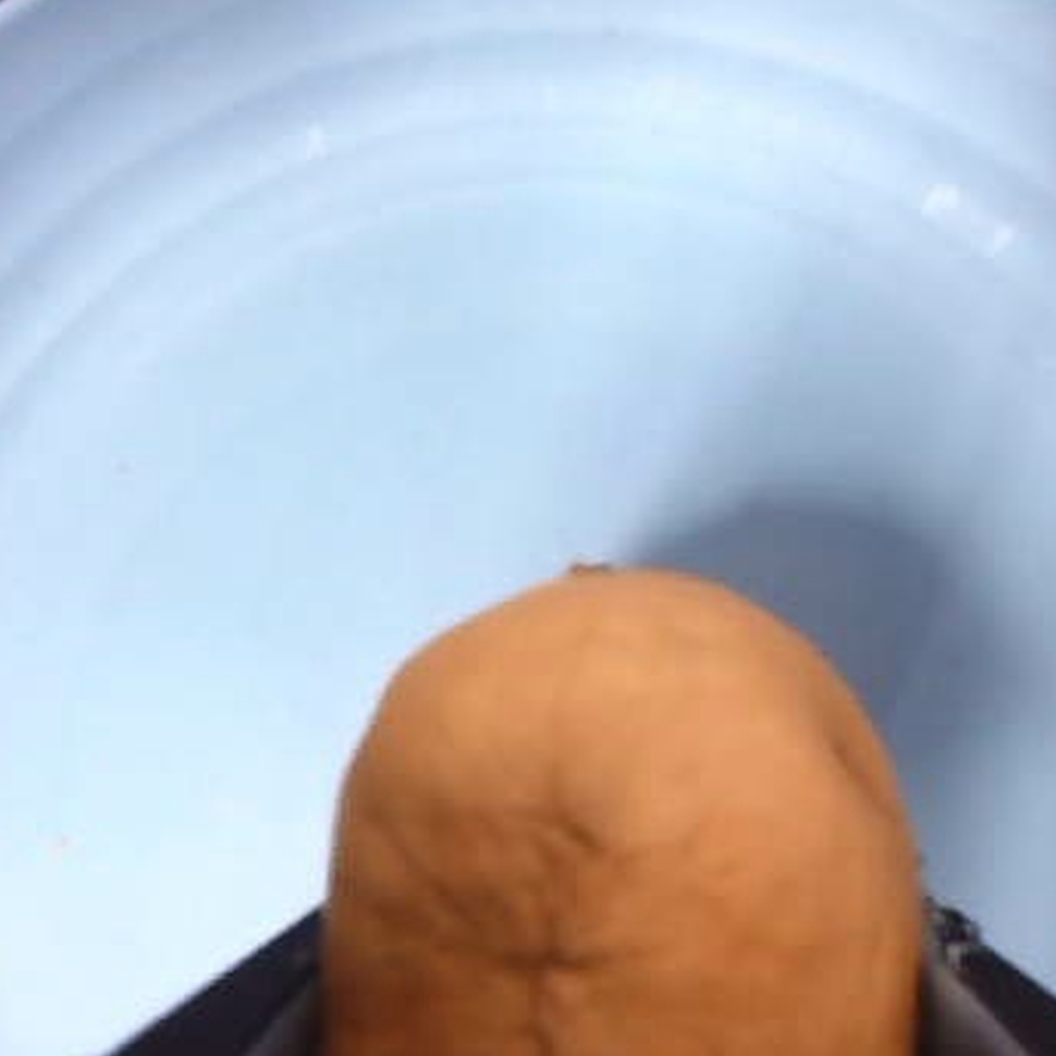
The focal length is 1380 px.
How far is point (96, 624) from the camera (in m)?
0.163
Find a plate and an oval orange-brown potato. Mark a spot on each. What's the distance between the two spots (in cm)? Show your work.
Plate: at (271, 299), depth ~ 15.5 cm
Oval orange-brown potato: at (624, 934), depth ~ 9.3 cm
Gap across the image ~ 7.1 cm
Depth gap = 15.5 - 9.3 = 6.2 cm
Total distance = sqrt(gap across the image**2 + depth gap**2) = sqrt(7.1**2 + 6.2**2) = 9.4 cm
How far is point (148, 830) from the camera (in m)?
0.163
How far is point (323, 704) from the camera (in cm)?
16.0
